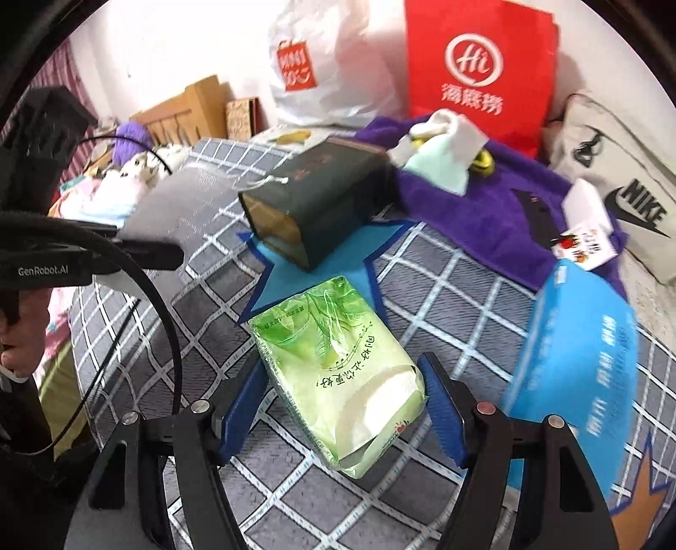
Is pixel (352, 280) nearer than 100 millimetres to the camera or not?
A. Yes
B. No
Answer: B
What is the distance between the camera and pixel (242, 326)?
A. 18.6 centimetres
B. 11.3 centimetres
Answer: A
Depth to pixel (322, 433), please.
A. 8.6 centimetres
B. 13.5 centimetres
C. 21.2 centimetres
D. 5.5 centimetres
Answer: A
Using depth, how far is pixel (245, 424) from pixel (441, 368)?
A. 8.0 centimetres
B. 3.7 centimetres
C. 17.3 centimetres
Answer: A
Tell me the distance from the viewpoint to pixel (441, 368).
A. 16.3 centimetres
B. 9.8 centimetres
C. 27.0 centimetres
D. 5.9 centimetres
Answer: B
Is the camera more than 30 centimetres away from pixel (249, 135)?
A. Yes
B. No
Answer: A
